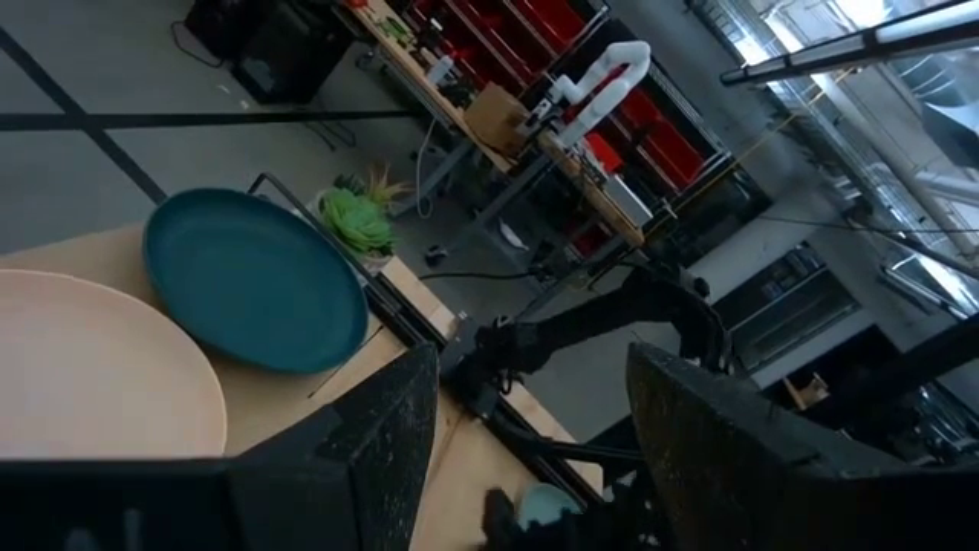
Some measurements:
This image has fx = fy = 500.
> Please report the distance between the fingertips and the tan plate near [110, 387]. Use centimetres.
32.8
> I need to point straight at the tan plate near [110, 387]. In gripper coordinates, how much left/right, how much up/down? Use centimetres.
left 25.4, then down 11.6
